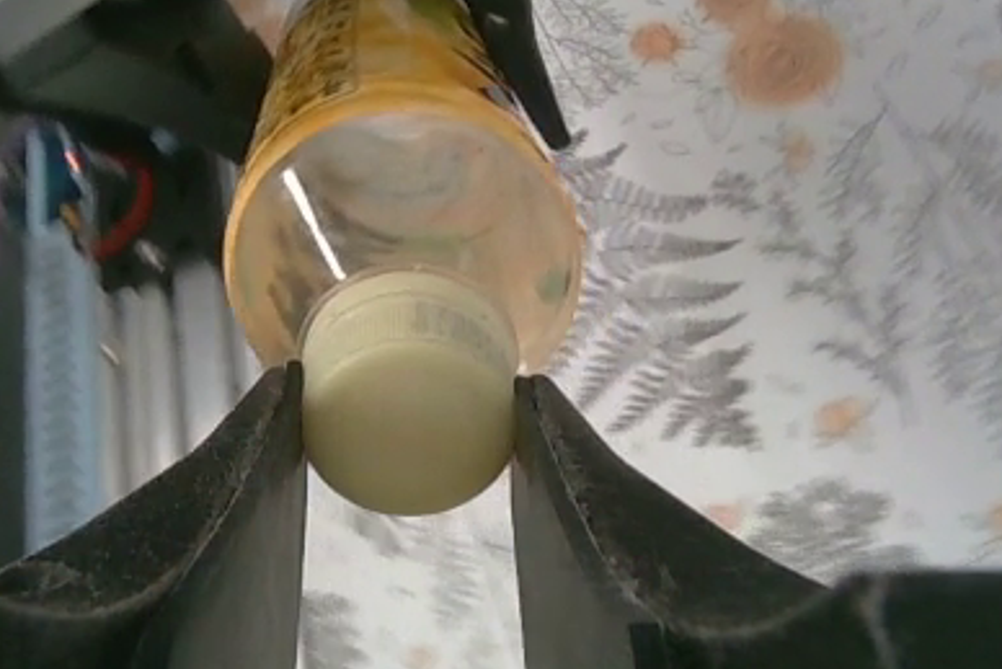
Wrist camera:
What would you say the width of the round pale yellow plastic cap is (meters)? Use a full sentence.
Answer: The physical width of the round pale yellow plastic cap comes out to 0.027 m.
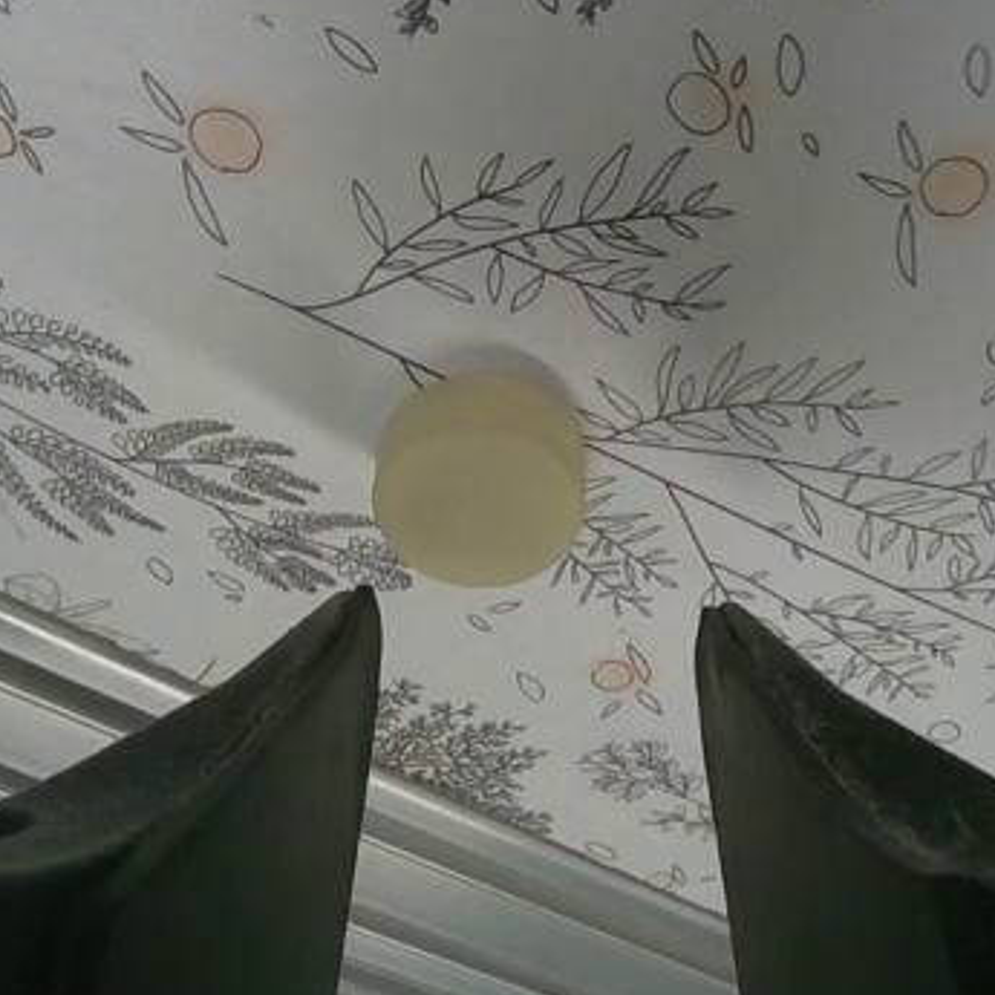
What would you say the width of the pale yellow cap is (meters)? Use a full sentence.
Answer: The physical width of the pale yellow cap comes out to 0.028 m.
